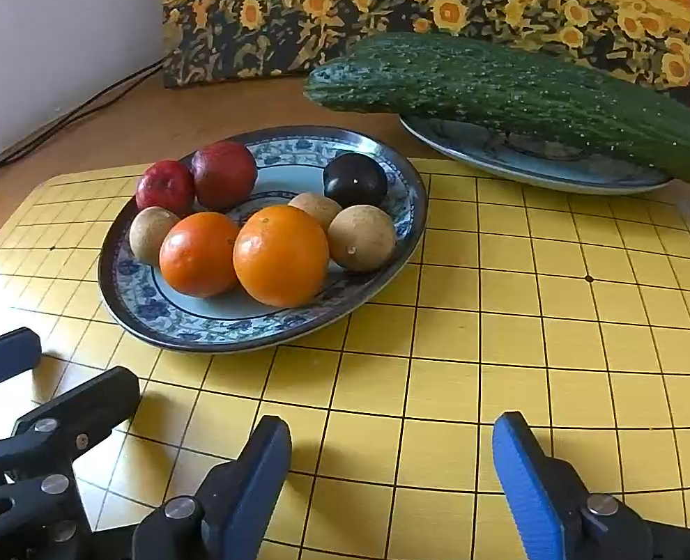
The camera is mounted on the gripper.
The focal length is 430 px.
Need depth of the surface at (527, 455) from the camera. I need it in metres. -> 0.08 m
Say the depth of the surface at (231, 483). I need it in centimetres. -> 8 cm
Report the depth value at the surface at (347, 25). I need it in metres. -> 0.32 m
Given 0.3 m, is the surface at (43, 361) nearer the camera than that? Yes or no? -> yes
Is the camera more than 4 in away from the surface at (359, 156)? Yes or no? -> yes
